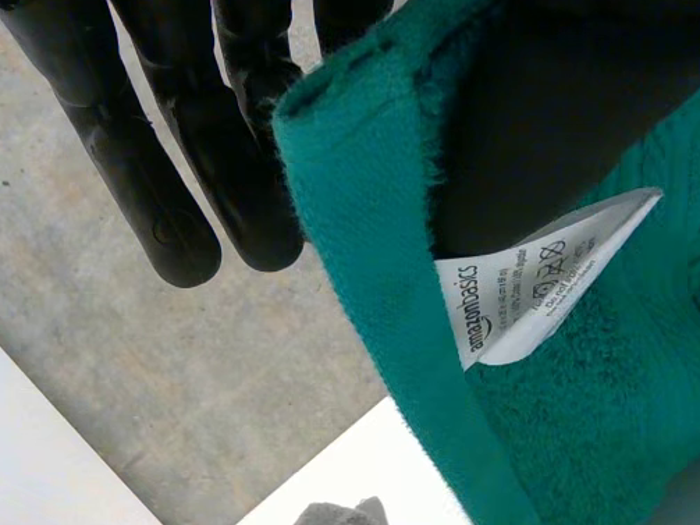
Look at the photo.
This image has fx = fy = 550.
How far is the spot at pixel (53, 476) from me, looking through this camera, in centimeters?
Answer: 52.4cm
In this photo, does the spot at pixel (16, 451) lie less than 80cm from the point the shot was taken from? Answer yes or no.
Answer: yes
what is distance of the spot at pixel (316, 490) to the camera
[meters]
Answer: 0.554m
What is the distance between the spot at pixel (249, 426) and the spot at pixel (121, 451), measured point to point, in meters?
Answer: 0.151m
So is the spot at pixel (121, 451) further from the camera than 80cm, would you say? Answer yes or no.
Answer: no
